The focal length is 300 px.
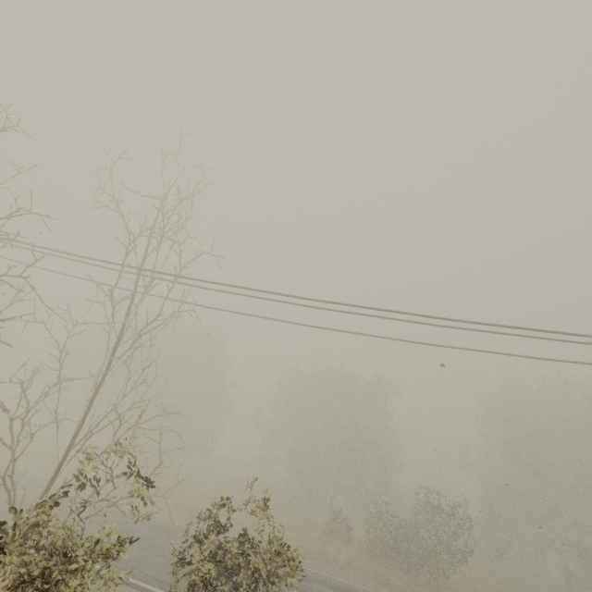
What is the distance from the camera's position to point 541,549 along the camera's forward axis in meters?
27.5

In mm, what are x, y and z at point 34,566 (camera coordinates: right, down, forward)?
(-3900, 4038, 4418)

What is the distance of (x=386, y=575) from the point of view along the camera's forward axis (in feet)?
60.7

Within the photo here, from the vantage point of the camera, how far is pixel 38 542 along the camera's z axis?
4621 mm

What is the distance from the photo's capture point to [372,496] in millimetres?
30453

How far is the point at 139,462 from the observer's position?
94.4 ft

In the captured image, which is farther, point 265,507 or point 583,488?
point 583,488

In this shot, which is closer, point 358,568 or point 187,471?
point 358,568

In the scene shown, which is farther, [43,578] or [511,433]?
[511,433]

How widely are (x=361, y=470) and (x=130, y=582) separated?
28915mm

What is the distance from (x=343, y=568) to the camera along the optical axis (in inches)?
753

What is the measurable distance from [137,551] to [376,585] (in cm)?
1380

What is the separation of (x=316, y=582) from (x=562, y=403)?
28.8 metres

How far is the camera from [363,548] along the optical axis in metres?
22.5

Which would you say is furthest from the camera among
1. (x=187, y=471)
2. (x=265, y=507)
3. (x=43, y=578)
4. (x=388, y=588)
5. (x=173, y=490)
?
(x=187, y=471)

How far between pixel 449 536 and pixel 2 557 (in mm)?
24022

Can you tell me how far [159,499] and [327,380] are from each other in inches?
782

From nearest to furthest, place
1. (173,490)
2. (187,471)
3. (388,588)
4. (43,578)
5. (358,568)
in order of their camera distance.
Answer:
(43,578) < (388,588) < (358,568) < (173,490) < (187,471)
